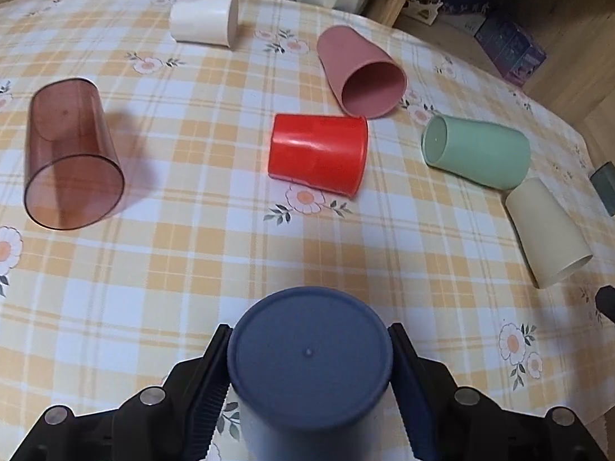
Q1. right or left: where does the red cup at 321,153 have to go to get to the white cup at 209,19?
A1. Left

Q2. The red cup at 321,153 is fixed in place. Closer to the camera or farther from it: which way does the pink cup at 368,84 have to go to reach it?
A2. Closer

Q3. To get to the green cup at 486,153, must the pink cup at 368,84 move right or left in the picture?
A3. Right

